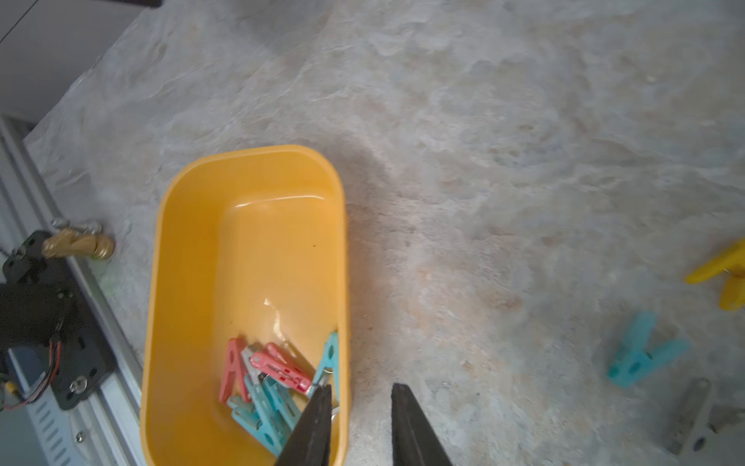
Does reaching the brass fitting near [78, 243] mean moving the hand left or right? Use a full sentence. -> Horizontally, the brass fitting near [78, 243] is offset from the gripper to the left.
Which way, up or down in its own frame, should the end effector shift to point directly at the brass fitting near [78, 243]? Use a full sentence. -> For pointing at the brass fitting near [78, 243], the required vertical shift in gripper coordinates is down.
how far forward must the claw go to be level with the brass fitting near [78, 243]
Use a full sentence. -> Only counting the approach direction, the brass fitting near [78, 243] is forward of the fingertip plane by 19.5 centimetres.
